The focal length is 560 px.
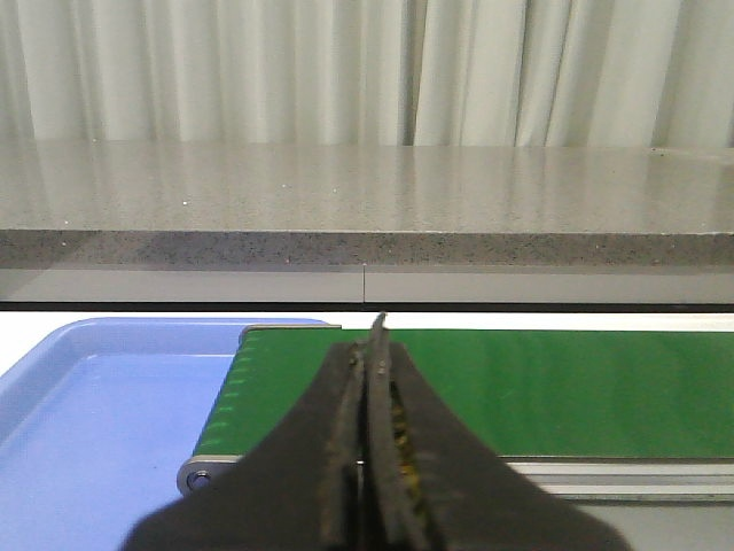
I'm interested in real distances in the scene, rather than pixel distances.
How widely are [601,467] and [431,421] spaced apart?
268 mm

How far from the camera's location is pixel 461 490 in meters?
0.066

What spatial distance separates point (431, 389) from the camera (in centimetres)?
9.5

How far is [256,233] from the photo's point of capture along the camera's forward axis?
59.6cm

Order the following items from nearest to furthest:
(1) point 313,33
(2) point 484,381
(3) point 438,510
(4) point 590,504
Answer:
(3) point 438,510 < (4) point 590,504 < (2) point 484,381 < (1) point 313,33

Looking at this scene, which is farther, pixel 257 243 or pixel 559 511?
pixel 257 243

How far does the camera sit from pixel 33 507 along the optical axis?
0.352 m

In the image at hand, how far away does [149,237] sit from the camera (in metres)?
0.594

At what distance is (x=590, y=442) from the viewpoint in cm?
32.1

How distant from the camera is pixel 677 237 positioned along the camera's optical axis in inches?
23.93

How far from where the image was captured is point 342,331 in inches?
17.34

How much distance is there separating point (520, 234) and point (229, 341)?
1.044ft

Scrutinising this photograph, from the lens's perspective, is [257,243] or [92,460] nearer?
[92,460]

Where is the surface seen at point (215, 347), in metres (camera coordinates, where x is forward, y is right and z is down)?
(0.530, -0.144, 0.091)

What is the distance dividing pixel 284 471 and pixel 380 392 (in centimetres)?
3.0

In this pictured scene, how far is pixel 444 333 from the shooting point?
0.442 meters

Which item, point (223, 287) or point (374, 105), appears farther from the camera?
point (374, 105)

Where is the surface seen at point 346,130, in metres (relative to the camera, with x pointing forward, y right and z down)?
(1.141, -0.043, -0.243)

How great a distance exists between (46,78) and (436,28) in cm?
74.0

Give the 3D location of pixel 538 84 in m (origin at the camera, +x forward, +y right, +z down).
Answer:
(1.113, 0.336, -0.326)

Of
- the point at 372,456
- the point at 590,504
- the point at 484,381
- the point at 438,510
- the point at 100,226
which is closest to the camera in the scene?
the point at 438,510

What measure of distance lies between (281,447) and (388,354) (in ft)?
0.121

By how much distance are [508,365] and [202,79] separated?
90.2 centimetres
